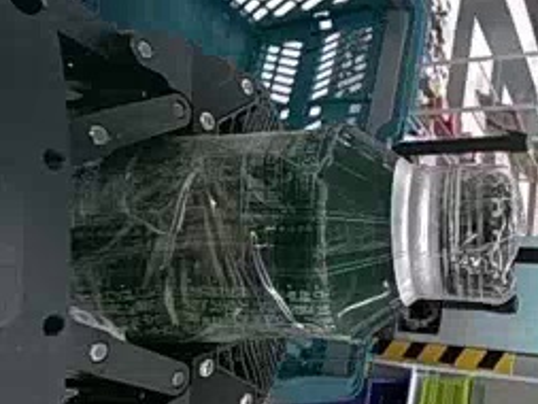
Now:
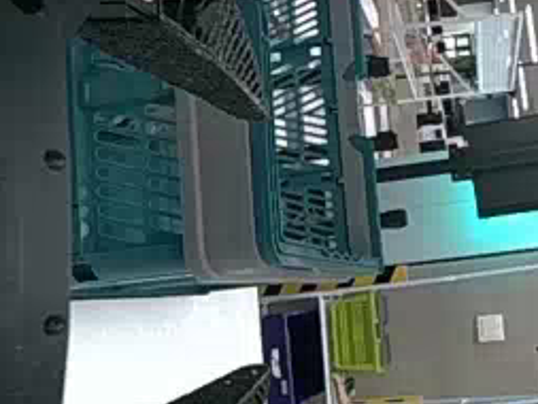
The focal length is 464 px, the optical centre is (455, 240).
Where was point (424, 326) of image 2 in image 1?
out of view
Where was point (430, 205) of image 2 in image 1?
out of view
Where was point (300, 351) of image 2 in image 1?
out of view
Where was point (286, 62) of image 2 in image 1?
[323, 116]
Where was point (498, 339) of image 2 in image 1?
out of view
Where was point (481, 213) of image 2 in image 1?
out of view
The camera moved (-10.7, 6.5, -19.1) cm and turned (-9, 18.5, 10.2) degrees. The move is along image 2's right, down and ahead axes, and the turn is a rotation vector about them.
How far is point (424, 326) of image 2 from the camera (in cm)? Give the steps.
In image 1: out of view, so can't triangulate
Depth ≈ 224.8 cm
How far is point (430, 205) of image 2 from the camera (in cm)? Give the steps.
In image 1: out of view, so can't triangulate
Depth ≈ 231.3 cm
